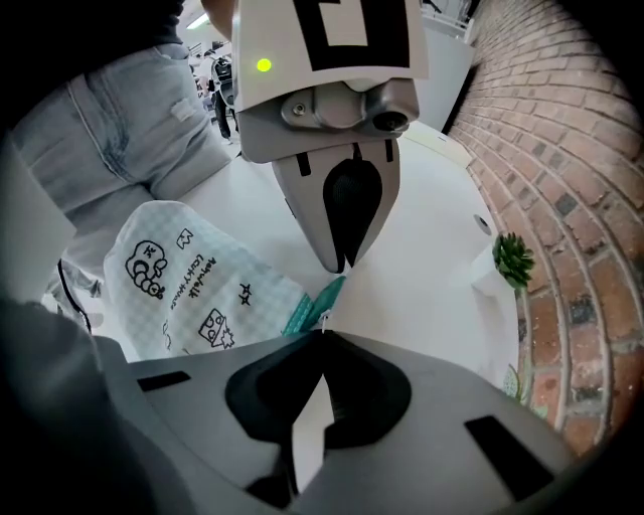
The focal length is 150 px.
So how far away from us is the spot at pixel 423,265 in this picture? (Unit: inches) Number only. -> 6.5
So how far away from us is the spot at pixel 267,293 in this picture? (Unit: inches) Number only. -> 4.3
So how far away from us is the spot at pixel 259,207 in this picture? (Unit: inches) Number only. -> 7.3
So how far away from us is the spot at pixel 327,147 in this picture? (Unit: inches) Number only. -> 2.9
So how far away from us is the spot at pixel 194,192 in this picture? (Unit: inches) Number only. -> 7.6
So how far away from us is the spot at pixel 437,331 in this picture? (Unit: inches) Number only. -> 4.9
